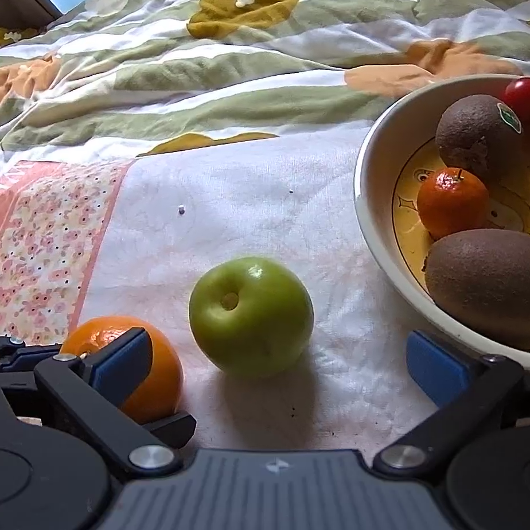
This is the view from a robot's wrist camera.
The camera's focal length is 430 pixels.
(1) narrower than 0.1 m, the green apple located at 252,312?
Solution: yes
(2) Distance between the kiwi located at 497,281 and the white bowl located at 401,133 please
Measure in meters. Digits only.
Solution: 0.118
